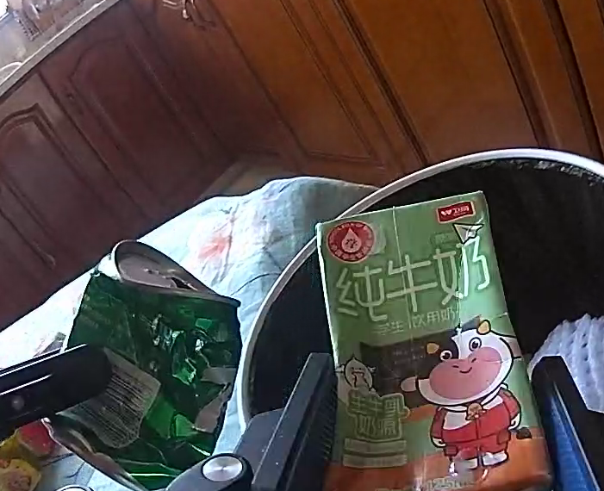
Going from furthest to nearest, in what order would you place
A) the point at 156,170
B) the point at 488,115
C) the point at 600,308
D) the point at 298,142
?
the point at 156,170, the point at 298,142, the point at 488,115, the point at 600,308

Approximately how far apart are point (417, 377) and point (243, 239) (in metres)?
0.288

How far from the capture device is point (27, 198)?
1413 millimetres

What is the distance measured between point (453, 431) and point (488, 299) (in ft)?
0.105

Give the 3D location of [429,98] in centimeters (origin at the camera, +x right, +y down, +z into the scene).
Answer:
(19.6, -23.3, 79.7)

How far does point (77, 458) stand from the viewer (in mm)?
310

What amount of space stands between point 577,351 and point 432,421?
14.2 cm

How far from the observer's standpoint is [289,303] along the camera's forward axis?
27.6 centimetres

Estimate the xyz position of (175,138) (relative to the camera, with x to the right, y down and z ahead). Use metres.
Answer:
(-0.403, -0.324, 1.595)

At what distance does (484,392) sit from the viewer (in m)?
0.100

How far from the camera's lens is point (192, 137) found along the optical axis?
1621mm

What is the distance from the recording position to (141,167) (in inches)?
61.71

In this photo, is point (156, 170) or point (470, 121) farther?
point (156, 170)

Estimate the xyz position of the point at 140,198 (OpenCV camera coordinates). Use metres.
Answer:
(-0.507, -0.139, 1.583)

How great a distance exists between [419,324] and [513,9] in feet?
1.868

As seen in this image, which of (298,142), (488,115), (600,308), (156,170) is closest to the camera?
(600,308)

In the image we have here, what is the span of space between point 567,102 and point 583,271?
43.1 centimetres

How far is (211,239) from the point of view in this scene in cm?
41.6

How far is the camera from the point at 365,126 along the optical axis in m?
1.000

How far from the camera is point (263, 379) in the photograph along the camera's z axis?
24.5 cm

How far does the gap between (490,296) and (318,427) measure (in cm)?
4.9

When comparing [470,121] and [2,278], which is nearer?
[470,121]
